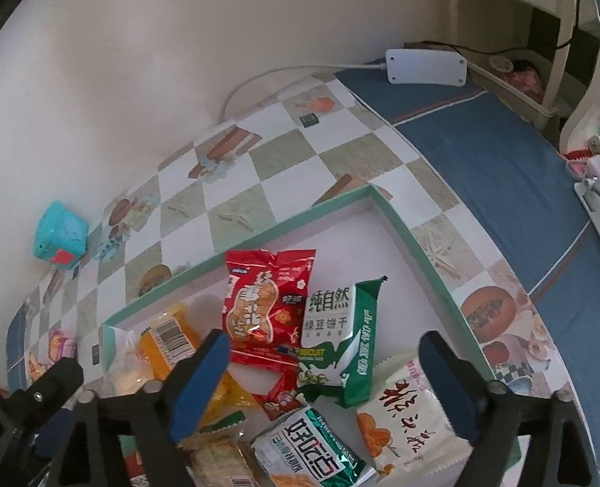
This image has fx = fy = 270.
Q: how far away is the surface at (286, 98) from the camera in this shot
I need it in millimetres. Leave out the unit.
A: 328
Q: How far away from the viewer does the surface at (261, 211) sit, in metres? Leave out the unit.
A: 0.250
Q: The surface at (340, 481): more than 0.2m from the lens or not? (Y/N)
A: N
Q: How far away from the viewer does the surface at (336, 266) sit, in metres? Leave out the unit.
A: 0.201
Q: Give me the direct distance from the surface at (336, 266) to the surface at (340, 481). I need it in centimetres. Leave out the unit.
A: 15.3
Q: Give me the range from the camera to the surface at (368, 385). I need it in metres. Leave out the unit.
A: 0.134
